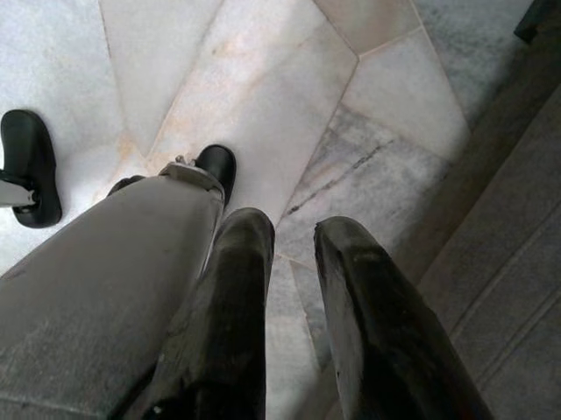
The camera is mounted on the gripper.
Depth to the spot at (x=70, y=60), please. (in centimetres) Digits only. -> 57.0
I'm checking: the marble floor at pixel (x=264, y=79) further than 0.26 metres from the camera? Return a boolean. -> True
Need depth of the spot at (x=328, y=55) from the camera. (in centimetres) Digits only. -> 60.0
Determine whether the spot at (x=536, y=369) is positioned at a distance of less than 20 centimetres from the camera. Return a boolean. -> False
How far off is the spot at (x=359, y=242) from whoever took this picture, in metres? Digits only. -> 0.079
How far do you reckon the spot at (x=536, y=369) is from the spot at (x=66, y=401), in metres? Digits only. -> 0.413
